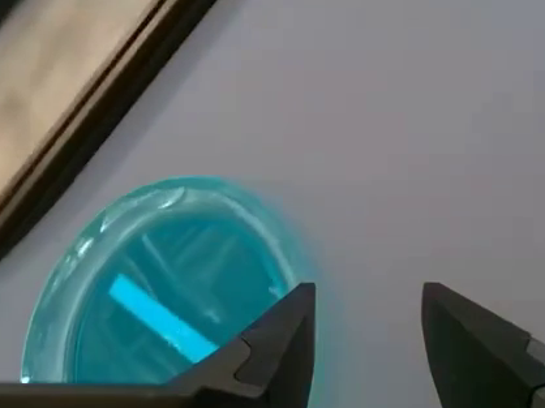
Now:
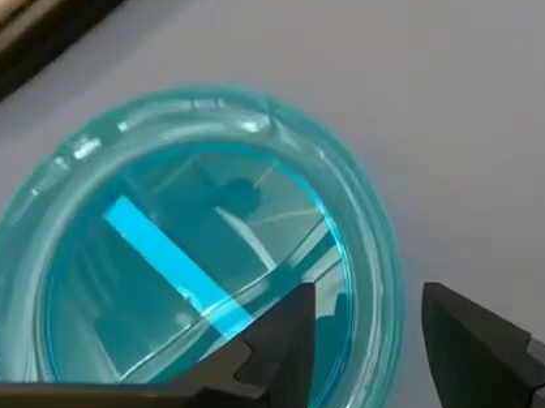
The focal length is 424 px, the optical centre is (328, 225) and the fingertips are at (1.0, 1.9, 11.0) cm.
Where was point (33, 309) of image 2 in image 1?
[62, 370]
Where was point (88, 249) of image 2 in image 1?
[100, 323]
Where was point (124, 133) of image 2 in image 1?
[105, 232]
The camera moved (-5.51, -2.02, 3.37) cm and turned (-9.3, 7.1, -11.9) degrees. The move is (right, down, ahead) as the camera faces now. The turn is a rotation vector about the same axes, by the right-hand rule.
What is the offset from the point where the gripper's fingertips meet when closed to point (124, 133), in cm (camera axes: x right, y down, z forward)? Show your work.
Same point in image 1: (105, 232)
Lens distortion: small
Without the rotation = (105, 232) rotated by (9.3, -7.1, 11.9) degrees = (39, 104)
Shift in x = 39 - 124 = -85 px
Pixels from centre = 39 - 328 = -289 px
Depth = (focal length × move right - pixels from centre × move ahead) / shift = (424 × (-5.51) - (-289) × 3.37) / (-85) = (-2336.24 - (-973.93)) / (-85) = -1362.31 / (-85) = 16.0 cm
Right of the camera = (x - centre x) × depth / focal length = (124 - 328) × 16.0 / 424 = -7.7 cm
Down from the camera = (y - centre y) × depth / focal length = (133 - 225) × 16.0 / 424 = -3.5 cm
From the fingertips = (right, down, depth) - fingertips = (-7.7, -3.5, 16.0) - (1.0, 1.9, 11.0) = (-8.7, -5.4, 5.0) cm
Between the fingers? no
